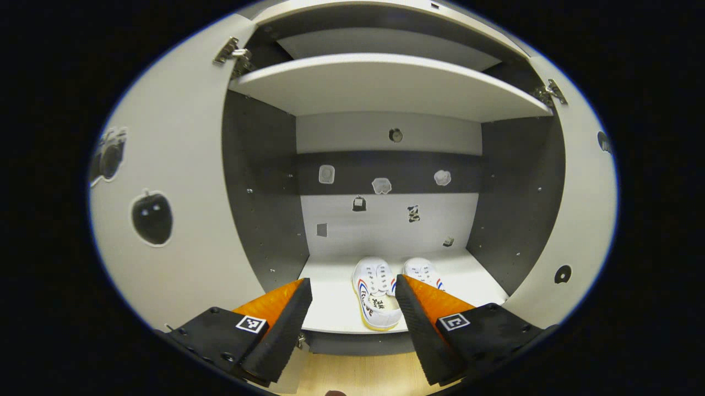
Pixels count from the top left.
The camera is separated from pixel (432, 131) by 35.4cm.
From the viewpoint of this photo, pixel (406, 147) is 36.8cm away.
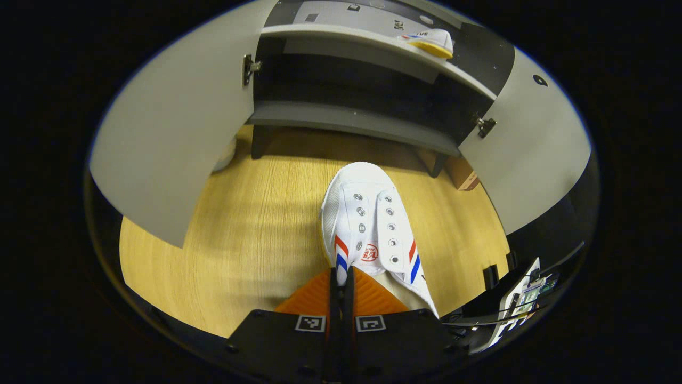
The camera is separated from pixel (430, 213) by 35.7cm.
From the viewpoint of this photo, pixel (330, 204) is 16.4cm away.
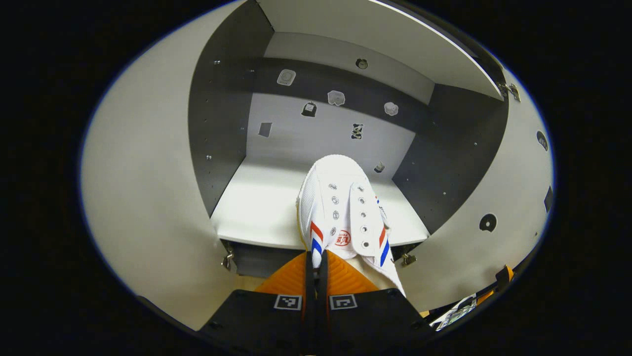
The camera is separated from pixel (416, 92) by 30.5cm.
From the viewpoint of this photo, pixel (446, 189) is 29.8cm away.
